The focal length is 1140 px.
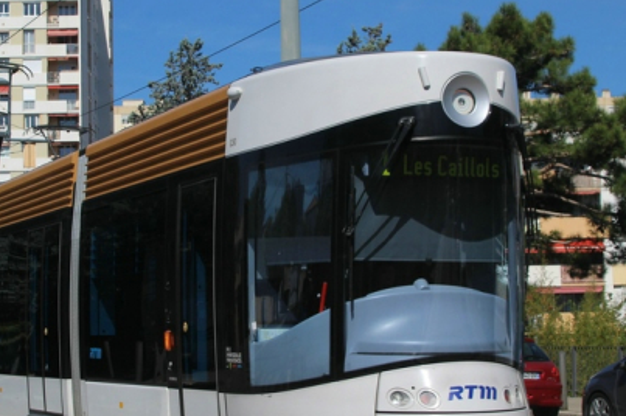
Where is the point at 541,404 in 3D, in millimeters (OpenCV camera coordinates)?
(4028, 3478, 20542)

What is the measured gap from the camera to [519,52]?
94.7 ft

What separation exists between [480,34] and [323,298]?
21.7 meters

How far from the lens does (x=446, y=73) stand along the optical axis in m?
8.47

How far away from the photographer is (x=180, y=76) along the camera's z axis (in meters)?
48.9

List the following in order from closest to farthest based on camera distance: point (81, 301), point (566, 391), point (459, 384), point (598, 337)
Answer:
point (459, 384)
point (81, 301)
point (566, 391)
point (598, 337)

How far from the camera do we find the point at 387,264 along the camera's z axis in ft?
26.8

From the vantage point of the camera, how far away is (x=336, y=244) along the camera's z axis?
8203 mm

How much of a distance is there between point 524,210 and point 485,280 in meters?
0.83

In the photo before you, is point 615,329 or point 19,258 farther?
point 615,329

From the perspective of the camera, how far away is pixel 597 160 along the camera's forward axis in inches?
1119

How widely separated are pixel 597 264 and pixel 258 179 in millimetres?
22296

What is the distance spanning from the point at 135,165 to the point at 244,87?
6.95ft

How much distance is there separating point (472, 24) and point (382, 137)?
73.0 feet

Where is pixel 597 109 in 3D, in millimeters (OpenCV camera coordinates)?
(6925, -2410, 28483)

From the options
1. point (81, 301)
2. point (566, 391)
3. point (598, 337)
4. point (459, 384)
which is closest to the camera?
point (459, 384)

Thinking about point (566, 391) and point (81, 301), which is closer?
point (81, 301)

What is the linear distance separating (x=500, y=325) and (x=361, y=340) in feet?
3.51

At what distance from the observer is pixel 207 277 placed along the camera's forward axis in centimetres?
916

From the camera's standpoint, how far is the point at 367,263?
26.8 feet

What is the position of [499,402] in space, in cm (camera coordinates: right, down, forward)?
(131, 137, 815)

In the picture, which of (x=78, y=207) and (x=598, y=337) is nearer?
(x=78, y=207)

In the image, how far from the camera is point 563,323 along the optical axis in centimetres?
3320
